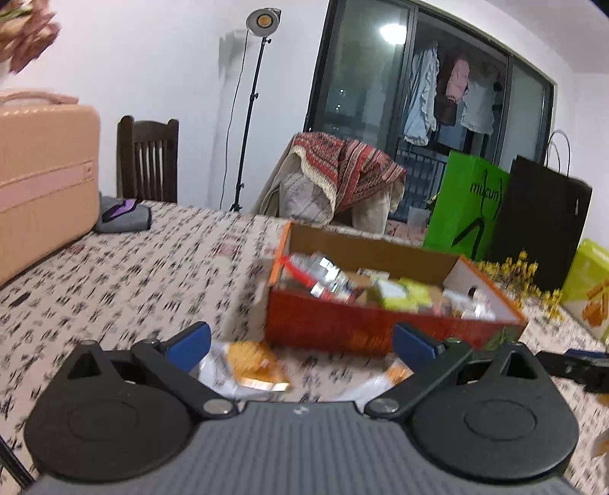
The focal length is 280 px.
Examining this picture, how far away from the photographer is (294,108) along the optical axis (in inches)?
67.96

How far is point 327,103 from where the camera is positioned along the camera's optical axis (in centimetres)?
186.1

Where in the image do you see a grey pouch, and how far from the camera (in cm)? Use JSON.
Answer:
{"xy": [121, 215], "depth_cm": 49.5}

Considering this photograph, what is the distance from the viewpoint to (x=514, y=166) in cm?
56.1

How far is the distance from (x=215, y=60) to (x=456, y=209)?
1.518 metres

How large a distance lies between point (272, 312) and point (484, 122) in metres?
3.367

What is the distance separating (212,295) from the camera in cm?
35.0

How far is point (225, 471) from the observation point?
3.9 centimetres

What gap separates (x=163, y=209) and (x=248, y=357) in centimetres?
52.6

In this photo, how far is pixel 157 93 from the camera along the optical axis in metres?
0.834

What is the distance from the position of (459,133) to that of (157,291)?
4206 mm

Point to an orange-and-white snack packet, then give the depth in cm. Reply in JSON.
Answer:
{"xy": [253, 367], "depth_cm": 23.6}

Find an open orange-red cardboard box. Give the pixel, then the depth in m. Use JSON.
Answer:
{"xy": [380, 329], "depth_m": 0.272}

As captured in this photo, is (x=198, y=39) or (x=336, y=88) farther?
(x=336, y=88)

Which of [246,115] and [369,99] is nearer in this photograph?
[246,115]

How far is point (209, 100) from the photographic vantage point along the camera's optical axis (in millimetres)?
1437

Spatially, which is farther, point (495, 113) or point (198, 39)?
point (495, 113)

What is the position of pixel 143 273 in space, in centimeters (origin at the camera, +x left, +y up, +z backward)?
(22.6, -2.8, -36.0)

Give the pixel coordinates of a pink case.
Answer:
(41,179)

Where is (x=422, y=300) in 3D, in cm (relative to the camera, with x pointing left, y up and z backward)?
(-17.3, -6.8, -38.1)

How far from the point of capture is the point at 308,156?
1177 millimetres
